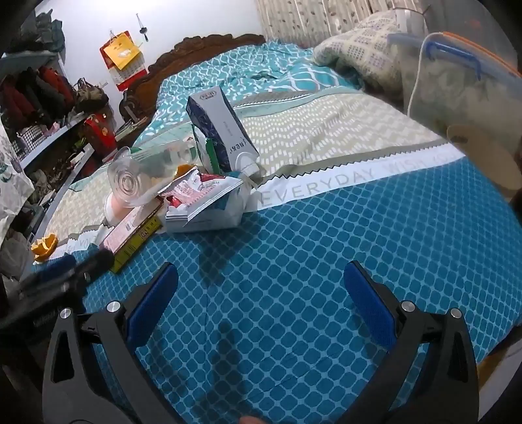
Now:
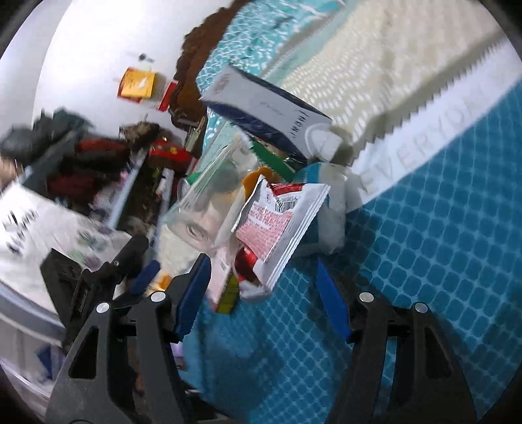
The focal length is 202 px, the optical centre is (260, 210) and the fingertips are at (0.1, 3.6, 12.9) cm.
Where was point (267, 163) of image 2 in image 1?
[201, 163]
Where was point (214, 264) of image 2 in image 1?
[119, 226]
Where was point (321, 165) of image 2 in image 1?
[241, 173]
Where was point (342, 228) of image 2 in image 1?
[240, 218]
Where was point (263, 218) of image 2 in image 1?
[186, 191]
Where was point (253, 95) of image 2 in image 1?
[221, 114]
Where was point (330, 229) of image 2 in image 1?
[233, 209]
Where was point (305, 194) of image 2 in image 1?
[226, 180]
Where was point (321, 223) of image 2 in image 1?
[229, 201]
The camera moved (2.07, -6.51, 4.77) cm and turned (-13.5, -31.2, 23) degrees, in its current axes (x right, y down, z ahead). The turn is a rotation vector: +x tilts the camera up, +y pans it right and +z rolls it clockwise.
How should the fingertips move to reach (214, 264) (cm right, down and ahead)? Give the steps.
Same point in image 1: (119, 226)
Lens distortion: too large to triangulate
Depth ~ 25.6 cm
Right of the camera ~ -6.1 cm
Down from the camera ~ 7.2 cm
Offset = (right, down, depth) - fingertips = (-6.1, 7.2, 25.6) - (0.1, 3.6, 12.9) = (-6.2, 3.6, 12.7) cm
Would the fingertips close on that exact spot? no
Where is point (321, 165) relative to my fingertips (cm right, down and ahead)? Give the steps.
Same point in image 1: (241, 173)
Lens distortion: small
With the camera's turn undone = (241, 173) rotated by (13.5, 31.2, -23) degrees = (331, 103)
Parallax in y = 103 - 165 = -62 px
Pixels from centre = 103 - 210 = -107 px
Depth = (focal length * move down - pixels from centre * move ahead) / parallax = (202 * (-6.51) - (-107) * 4.77) / (-62) = (-1315.02 - (-510.39)) / (-62) = -804.63 / (-62) = 13.0 cm
Right of the camera ~ 4.1 cm
Down from the camera ~ -3.1 cm
Offset = (right, down, depth) - fingertips = (4.1, -3.1, 13.0) - (0.1, 3.6, 12.9) = (4.0, -6.7, 0.1) cm
Would the fingertips close on that exact spot? no
